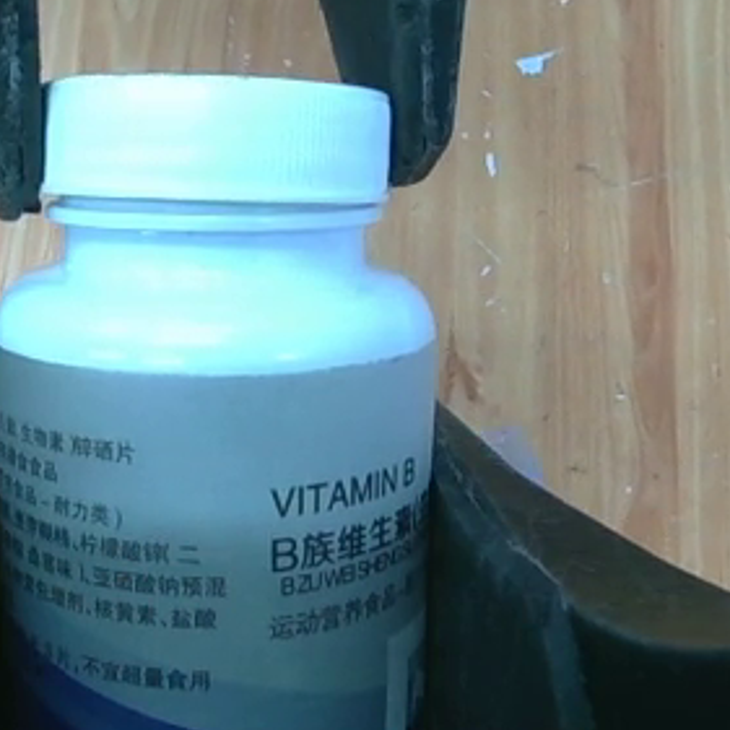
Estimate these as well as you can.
What is the longest measurement of the cap at pixel 131,136? (Unit: metres) Just the number. Answer: 0.03
